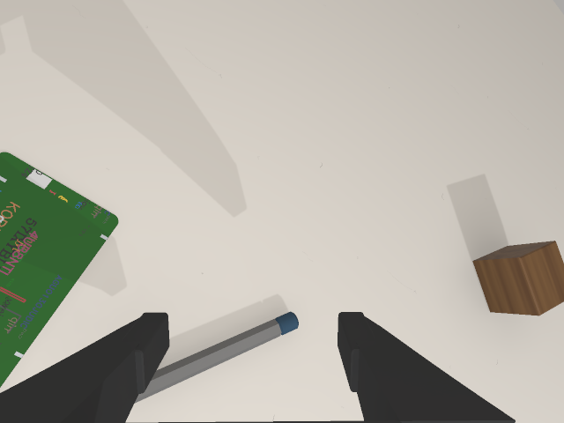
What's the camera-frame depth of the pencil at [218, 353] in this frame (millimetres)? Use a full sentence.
Seen from the camera, the pencil at [218, 353] lies at a depth of 168 millimetres.

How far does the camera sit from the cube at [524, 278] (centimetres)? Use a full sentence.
The estimated depth of the cube at [524, 278] from the camera is 20.9 centimetres.

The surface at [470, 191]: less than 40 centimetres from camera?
Yep.

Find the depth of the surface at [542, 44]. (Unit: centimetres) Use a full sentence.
The surface at [542, 44] lies at roughly 30.4 centimetres from the camera.

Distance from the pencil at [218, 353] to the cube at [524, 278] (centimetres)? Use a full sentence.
The direct distance between the cube at [524, 278] and the pencil at [218, 353] works out to 16.7 centimetres.

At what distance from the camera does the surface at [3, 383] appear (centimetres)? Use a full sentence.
Seen from the camera, the surface at [3, 383] lies at a depth of 14.7 centimetres.

